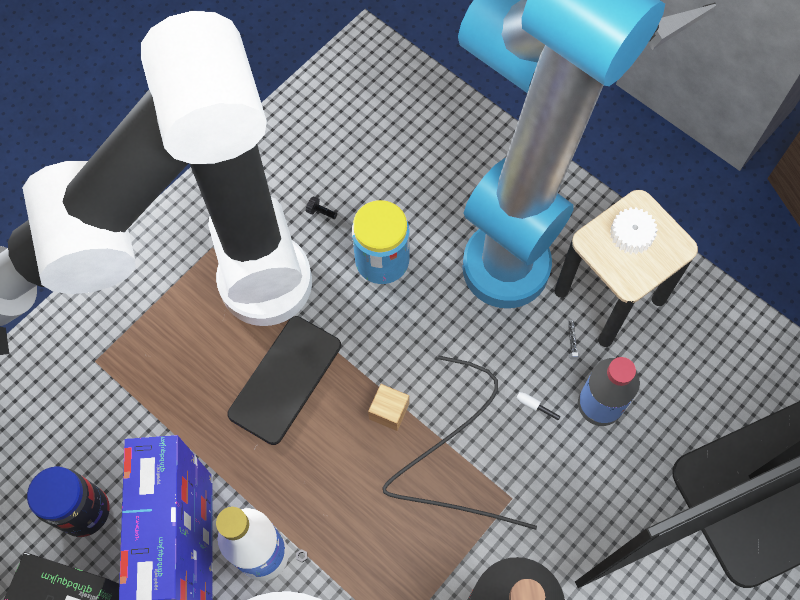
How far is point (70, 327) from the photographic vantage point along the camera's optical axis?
1.300 m

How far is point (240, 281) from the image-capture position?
117.1 centimetres

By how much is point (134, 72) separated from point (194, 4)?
25.2 centimetres

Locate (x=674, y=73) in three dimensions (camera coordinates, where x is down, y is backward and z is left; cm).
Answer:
(-52.7, -232.4, -63.9)

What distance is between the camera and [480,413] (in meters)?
1.248

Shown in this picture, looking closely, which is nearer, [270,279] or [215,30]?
[215,30]

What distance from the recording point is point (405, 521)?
1202 millimetres

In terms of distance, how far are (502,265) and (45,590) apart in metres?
0.635

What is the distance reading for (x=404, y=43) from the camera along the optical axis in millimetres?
1463

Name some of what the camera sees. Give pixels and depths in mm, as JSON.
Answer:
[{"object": "bottle", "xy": [609, 391], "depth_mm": 1146}, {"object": "jar", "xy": [68, 501], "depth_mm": 1098}]

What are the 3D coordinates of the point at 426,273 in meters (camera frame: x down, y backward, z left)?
(-0.035, -1.325, -0.035)

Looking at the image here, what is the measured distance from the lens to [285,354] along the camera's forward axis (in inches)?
50.18

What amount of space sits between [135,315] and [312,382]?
0.833ft

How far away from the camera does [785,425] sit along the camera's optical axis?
1.233 metres

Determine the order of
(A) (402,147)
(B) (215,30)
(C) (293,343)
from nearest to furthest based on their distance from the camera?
(B) (215,30), (C) (293,343), (A) (402,147)

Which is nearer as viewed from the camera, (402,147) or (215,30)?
(215,30)

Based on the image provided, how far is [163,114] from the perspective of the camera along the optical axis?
0.864 meters

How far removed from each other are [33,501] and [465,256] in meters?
0.596
